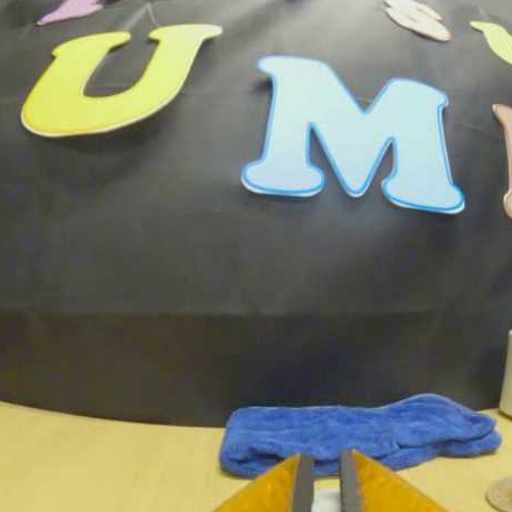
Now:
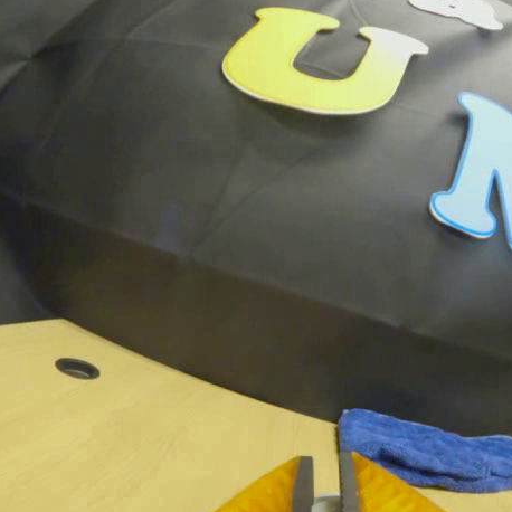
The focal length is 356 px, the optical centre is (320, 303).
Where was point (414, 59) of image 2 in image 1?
[206, 44]
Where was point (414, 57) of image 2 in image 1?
[206, 42]
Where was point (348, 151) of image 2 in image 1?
[152, 156]
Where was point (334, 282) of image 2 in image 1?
[167, 288]
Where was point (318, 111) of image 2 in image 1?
[107, 128]
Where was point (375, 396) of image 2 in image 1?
[262, 389]
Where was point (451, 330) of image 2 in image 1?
[310, 301]
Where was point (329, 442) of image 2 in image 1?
[214, 449]
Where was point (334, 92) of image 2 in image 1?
[123, 104]
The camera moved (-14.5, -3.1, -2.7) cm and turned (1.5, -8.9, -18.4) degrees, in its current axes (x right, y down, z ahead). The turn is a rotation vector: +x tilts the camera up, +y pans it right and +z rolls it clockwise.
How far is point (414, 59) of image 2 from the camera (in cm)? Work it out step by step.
Same point in image 1: (206, 44)
Lens distortion: too large to triangulate
Depth ≈ 53.5 cm
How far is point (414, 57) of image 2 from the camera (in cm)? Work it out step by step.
Same point in image 1: (206, 42)
Lens distortion: too large to triangulate
Depth ≈ 53.5 cm
